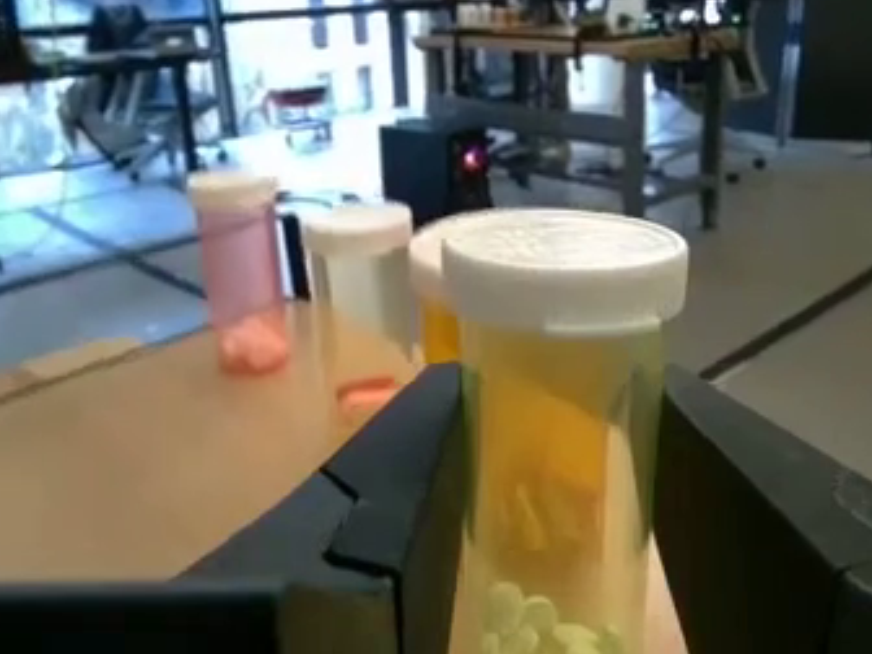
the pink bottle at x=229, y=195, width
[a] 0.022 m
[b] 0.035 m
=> a
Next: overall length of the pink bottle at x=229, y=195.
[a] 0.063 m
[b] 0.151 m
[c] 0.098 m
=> a
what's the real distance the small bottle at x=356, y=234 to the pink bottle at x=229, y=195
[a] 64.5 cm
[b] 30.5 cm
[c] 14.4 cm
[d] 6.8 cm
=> d
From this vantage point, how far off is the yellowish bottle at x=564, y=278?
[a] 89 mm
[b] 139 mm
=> a
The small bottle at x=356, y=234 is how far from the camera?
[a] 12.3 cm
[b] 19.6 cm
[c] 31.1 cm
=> b
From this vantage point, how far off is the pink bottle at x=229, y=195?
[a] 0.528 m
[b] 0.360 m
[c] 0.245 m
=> c
